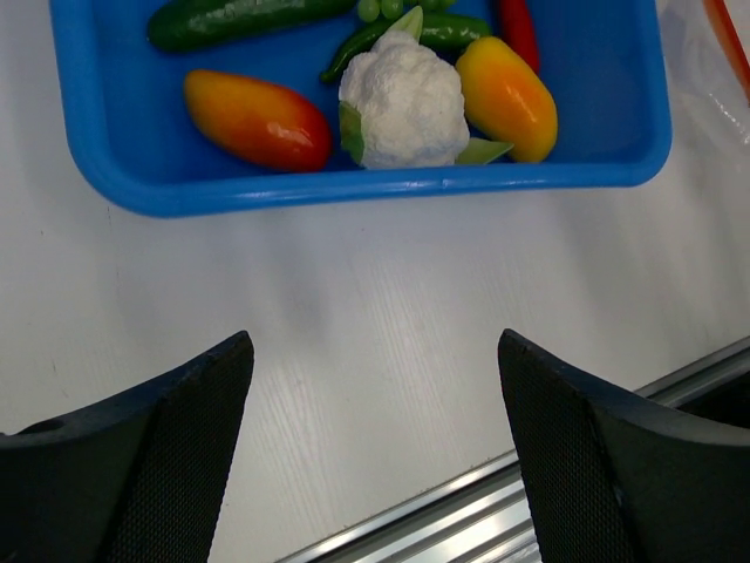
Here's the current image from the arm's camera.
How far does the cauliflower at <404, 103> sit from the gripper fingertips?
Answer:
8.5 in
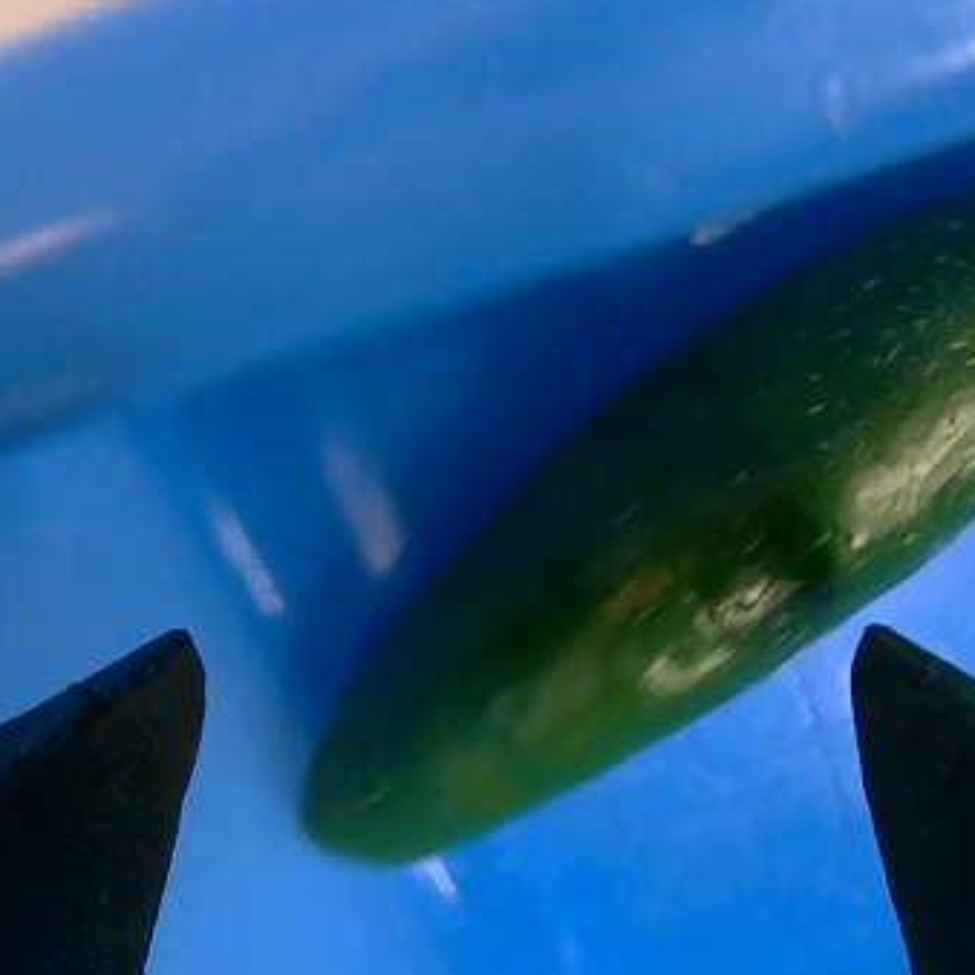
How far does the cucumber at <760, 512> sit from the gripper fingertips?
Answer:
1.4 in
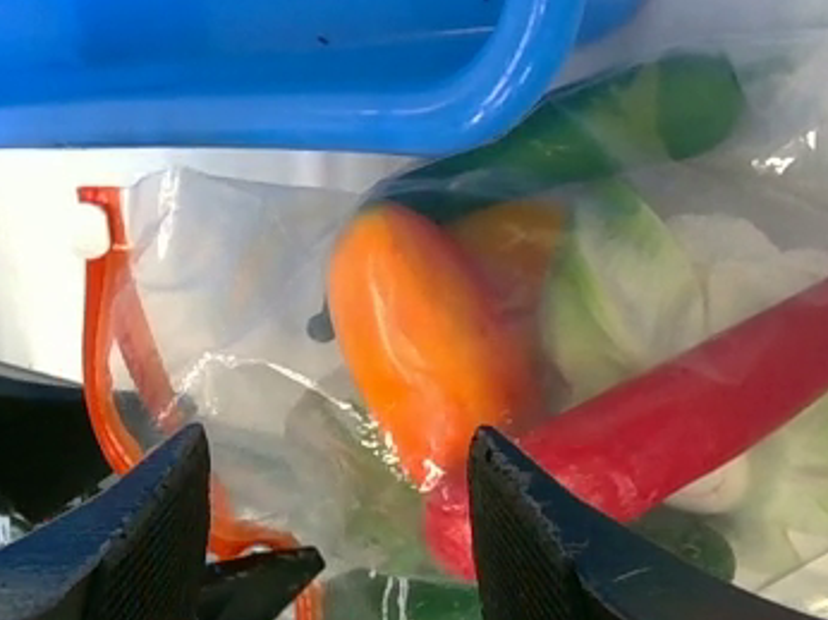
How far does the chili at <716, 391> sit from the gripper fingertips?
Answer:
4.3 in
